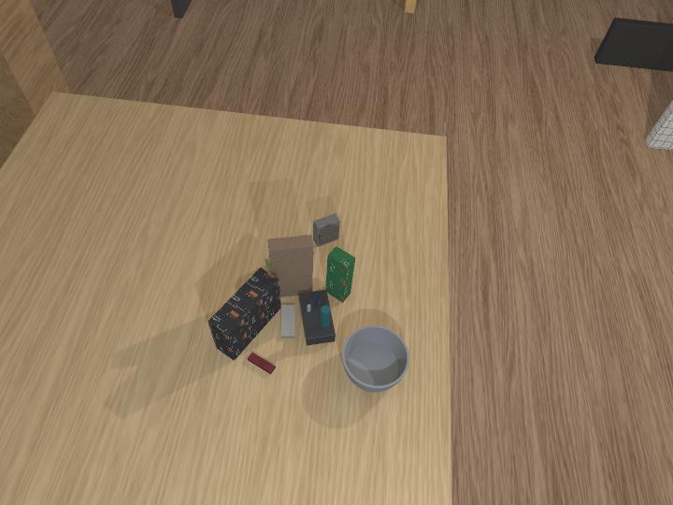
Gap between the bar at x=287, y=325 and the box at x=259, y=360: 60 mm
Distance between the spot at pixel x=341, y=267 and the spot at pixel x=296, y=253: 97 mm
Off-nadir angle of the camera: 35°
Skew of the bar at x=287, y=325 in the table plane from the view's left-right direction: 87°
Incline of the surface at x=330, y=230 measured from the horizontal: 90°
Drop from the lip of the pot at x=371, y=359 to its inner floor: 48 mm
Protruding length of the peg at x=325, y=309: 62 mm
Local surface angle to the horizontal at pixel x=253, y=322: 90°
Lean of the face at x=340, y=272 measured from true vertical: 0°
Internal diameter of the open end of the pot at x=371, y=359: 124 mm
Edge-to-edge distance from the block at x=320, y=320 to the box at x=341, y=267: 9 mm
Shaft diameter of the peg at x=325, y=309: 19 mm
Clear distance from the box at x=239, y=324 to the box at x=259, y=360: 20 mm
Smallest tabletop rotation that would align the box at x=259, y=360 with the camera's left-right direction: 31°
